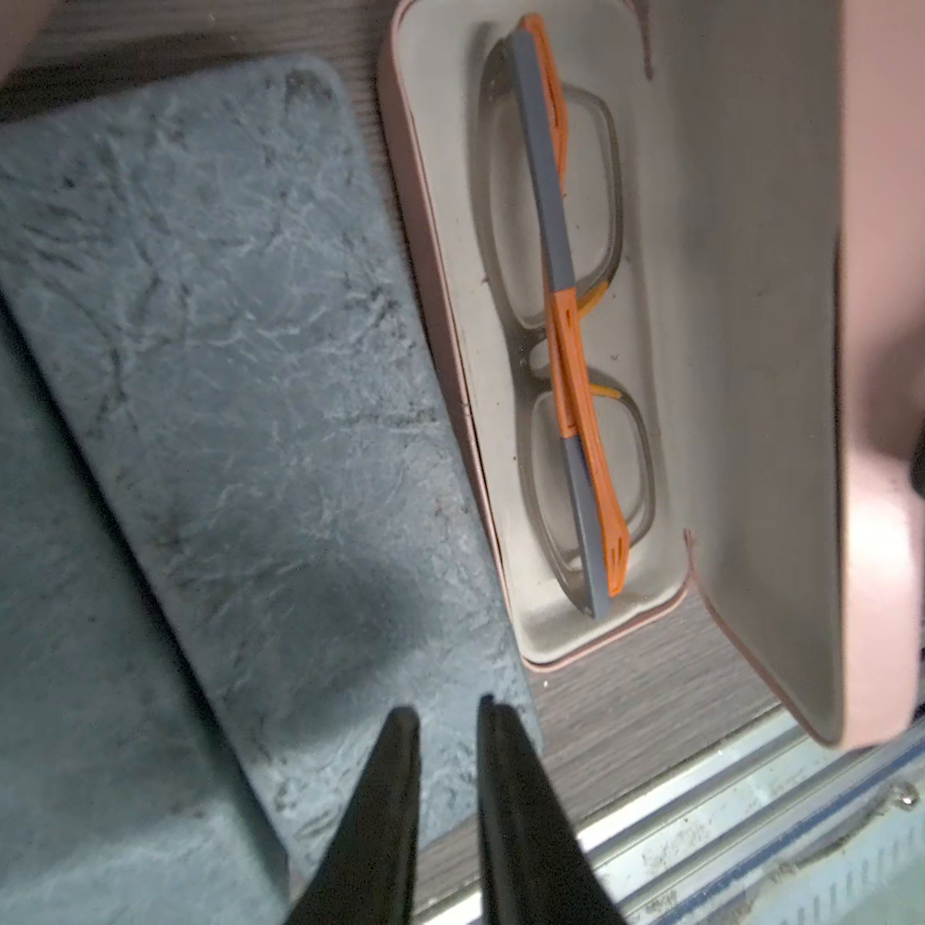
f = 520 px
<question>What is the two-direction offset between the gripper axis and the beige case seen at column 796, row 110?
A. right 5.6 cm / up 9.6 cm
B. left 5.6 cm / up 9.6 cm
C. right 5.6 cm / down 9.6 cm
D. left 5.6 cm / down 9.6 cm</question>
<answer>A</answer>
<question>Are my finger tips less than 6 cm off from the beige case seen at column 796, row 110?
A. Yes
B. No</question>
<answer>B</answer>
